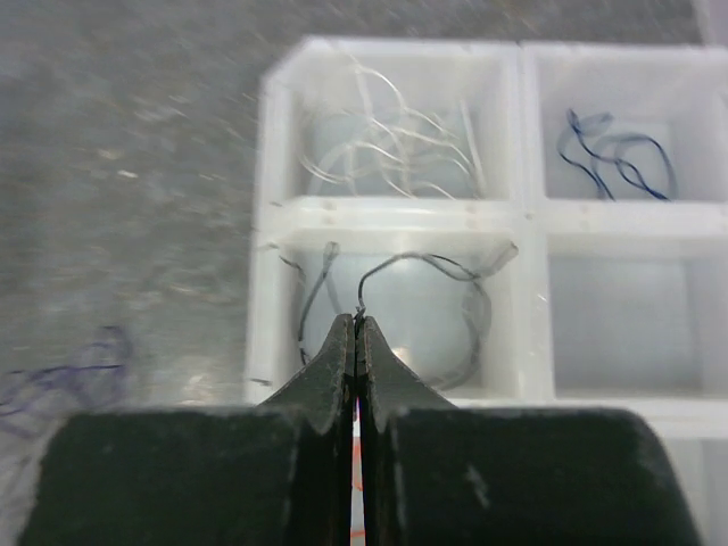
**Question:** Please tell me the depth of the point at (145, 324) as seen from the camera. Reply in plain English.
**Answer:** From the viewpoint of this photo, the point at (145, 324) is 34.0 centimetres away.

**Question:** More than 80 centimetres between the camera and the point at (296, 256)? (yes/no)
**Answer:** no

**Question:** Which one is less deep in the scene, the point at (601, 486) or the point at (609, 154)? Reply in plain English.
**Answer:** Of the point at (601, 486) and the point at (609, 154), the one in front from the camera's view is the point at (601, 486).

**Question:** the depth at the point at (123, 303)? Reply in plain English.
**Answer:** The estimated depth of the point at (123, 303) from the camera is 34.2 centimetres.

